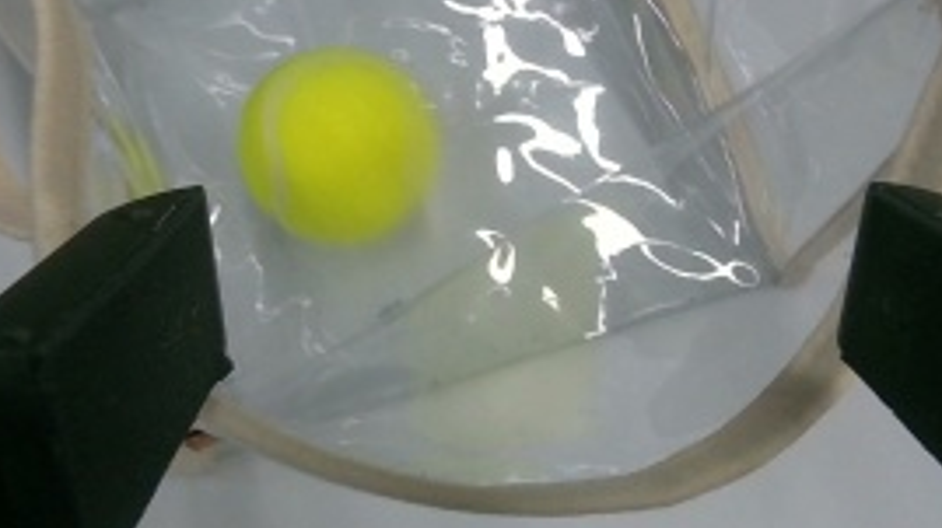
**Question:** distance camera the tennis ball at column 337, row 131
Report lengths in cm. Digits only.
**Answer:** 27.4

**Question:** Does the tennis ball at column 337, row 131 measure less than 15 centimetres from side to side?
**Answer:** Yep

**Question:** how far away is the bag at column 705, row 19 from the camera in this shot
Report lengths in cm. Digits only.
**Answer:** 32.1

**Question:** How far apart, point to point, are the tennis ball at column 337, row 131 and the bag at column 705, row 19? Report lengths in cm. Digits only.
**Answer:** 16.3

